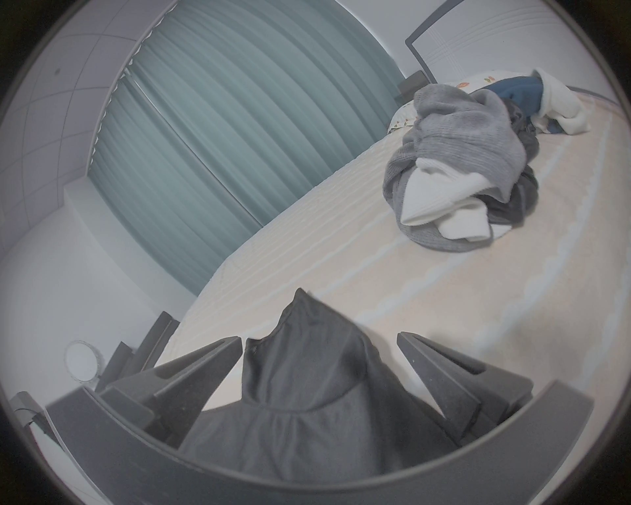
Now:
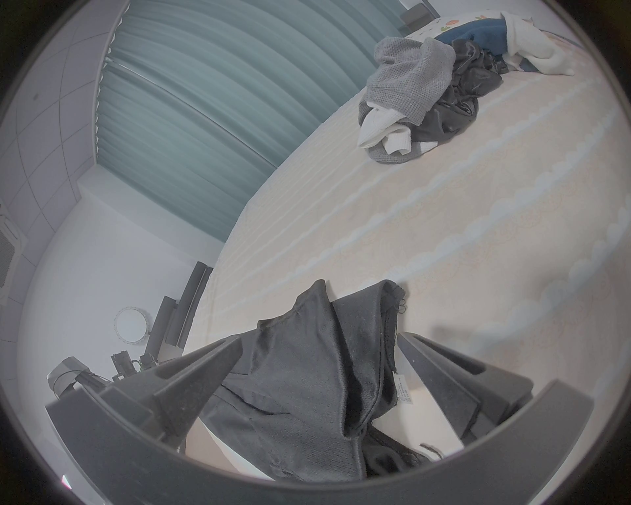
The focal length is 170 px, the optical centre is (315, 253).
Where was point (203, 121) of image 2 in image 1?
[197, 165]
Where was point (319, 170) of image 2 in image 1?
[320, 242]
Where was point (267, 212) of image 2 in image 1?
[247, 282]
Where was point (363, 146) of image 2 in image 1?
[410, 222]
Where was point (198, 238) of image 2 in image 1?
[169, 286]
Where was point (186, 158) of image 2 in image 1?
[173, 199]
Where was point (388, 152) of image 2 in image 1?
[450, 236]
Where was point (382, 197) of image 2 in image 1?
[452, 312]
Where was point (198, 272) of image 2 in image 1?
[162, 323]
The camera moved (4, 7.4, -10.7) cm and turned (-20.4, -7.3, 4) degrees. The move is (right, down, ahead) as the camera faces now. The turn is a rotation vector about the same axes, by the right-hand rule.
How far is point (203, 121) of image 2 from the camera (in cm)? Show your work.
Match in image 1: (197, 165)
Lens distortion: too large to triangulate
Estimated depth ≈ 111.1 cm
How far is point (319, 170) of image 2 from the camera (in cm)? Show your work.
Match in image 1: (320, 242)
Lens distortion: small
Without the rotation = (320, 242) rotated by (20.4, 7.3, -4) degrees = (340, 175)
Parallax in x = 340 − 319 = 21 px
Pixels from centre = 340 − 315 = 25 px
Depth = (focal length × move right − pixels from centre × move ahead) ÷ parallax = (170 × 4 − 25 × (-10.7)) ÷ 21 = (680 − (-267.5)) ÷ 21 = 947.5 ÷ 21 = 45.1 cm
